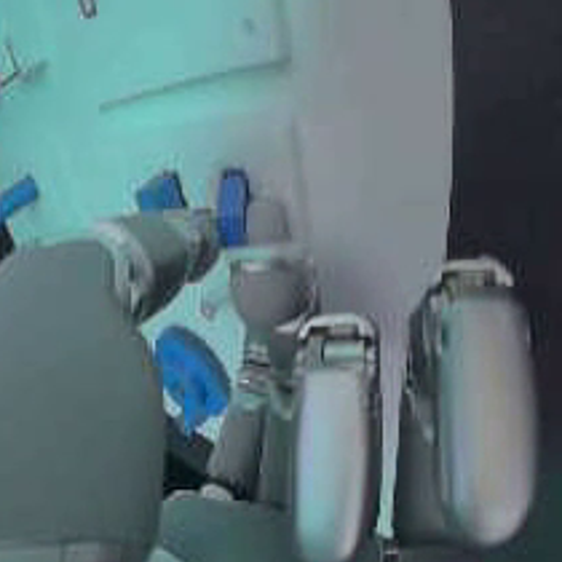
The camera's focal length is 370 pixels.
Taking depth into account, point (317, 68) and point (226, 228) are 5.5 centimeters apart.
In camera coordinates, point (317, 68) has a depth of 11.2 centimeters.
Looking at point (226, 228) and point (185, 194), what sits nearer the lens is point (226, 228).
